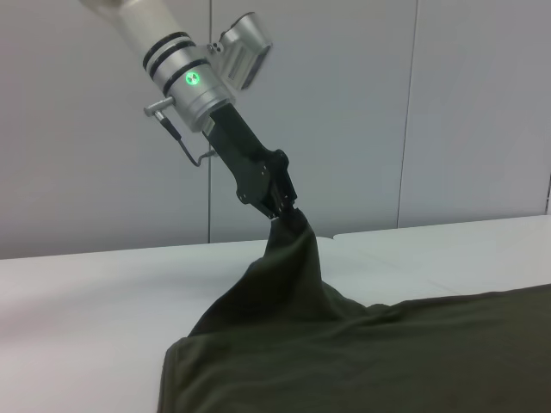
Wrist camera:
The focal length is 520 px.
Question: between the spot at (406,138) and the spot at (250,322) which is further from camera
Answer: the spot at (406,138)

Question: between the spot at (180,200) and the spot at (133,280) which is further from camera
Answer: the spot at (180,200)

Question: between the spot at (485,101) and the spot at (492,399) which is further from camera
Answer: the spot at (485,101)

Question: What's the distance from my viewpoint to the spot at (438,383)? Round it.
Answer: about 42cm

Question: dist the spot at (133,280) to the spot at (250,322)? Round it.
Answer: about 21cm

Question: Using depth, how far is the spot at (406,138) from the spot at (180,200)? Round it.
Answer: about 46cm

Question: How distant is the spot at (485,101) from the spot at (492,399)? Round it.
Answer: about 80cm

